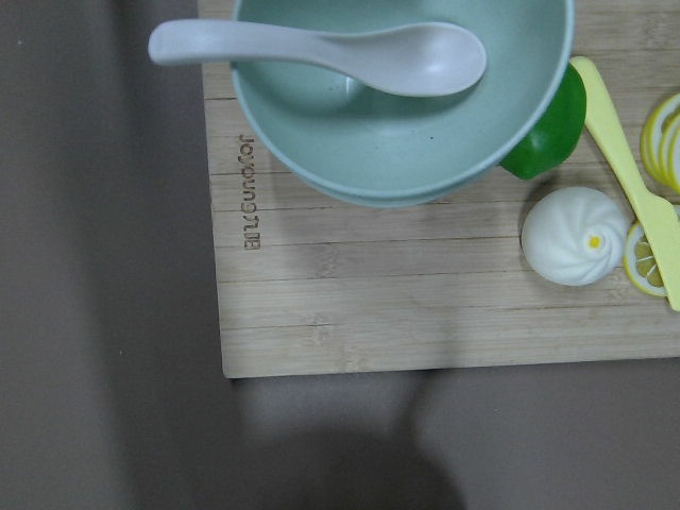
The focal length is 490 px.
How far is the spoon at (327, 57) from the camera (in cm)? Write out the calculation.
Physical span ≈ 15.0 cm
Opposite edges: (150, 55), (485, 60)
Span in pixels = √((485 − 150)² + (60 − 55)²) = 335 px
Depth = focal length × physical span ÷ span in pixels = 490 × 15.0 ÷ 335 = 21.9 cm
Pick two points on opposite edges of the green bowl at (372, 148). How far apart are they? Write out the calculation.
Physical span ≈ 11.9 cm
Opposite edges: (240, 103), (548, 103)
Span in pixels = 548 − 240 = 308 px
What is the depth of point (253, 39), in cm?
19.7
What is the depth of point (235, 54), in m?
0.196
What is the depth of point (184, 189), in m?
0.312
